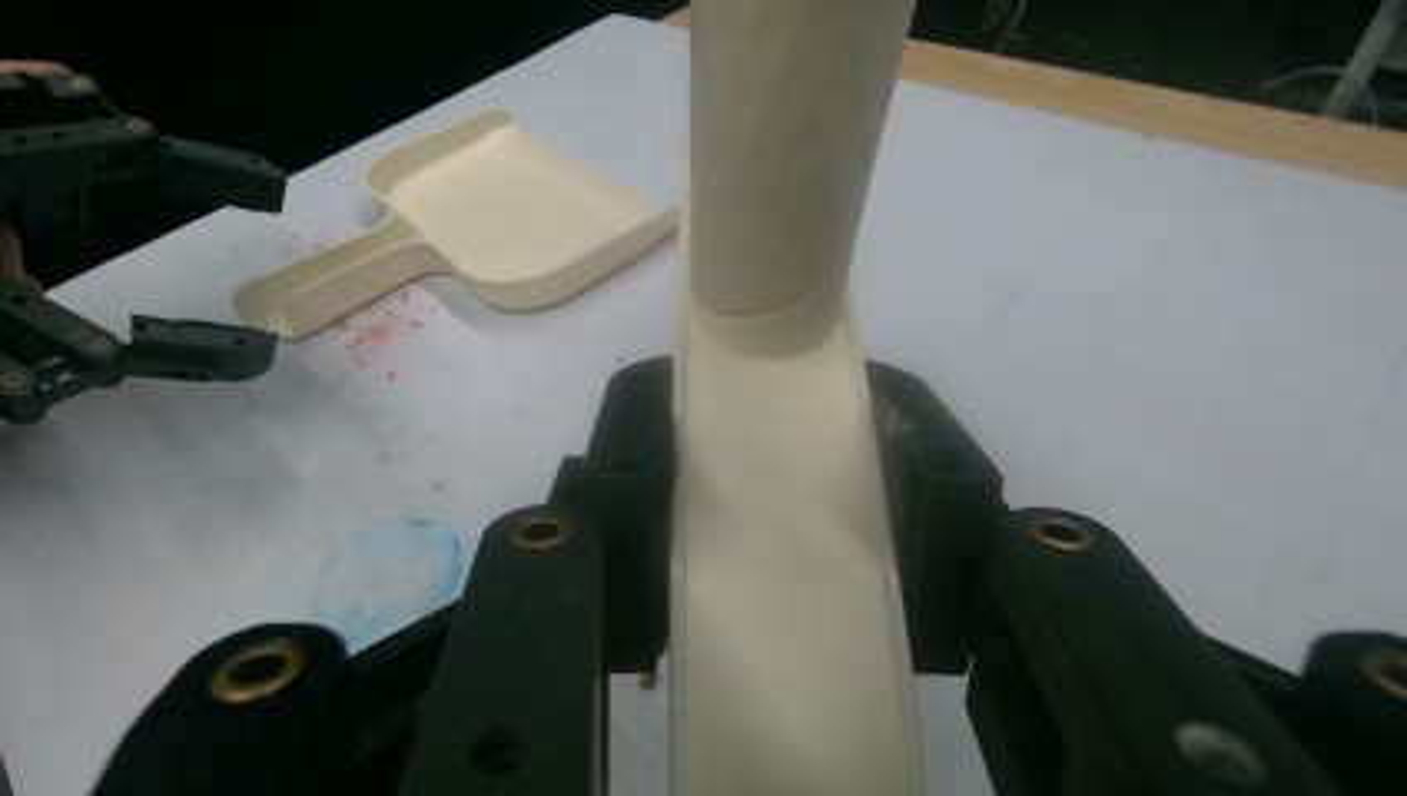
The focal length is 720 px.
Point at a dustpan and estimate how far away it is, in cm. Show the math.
Location: (509, 220)
Endpoints: (244, 318), (598, 176)
Apparent span = √((598 - 244)² + (318 - 176)²) = 381 px
Actual span ≈ 18.4 cm
Distance from the camera = focal length × actual span / apparent span = 720 × 18.4 / 381 = 34.8 cm
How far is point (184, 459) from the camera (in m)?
0.280
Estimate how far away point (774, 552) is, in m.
0.084
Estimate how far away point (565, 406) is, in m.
0.276
